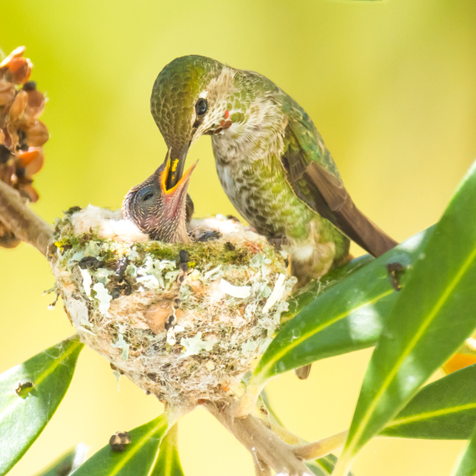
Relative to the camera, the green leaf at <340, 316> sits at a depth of 4.9in.
